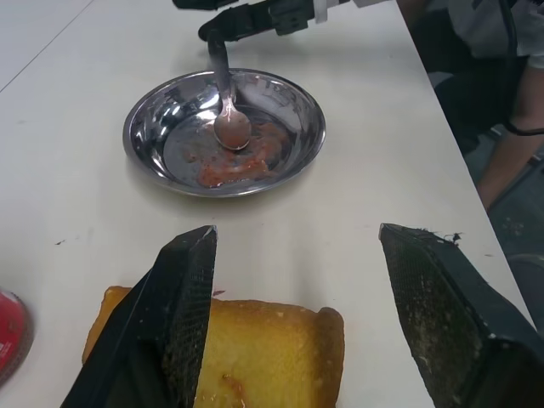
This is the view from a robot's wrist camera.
**The spot at column 328, row 384 — depth?**
13.2 centimeters.

**Give the pixel coordinates of the spoon.**
column 228, row 105

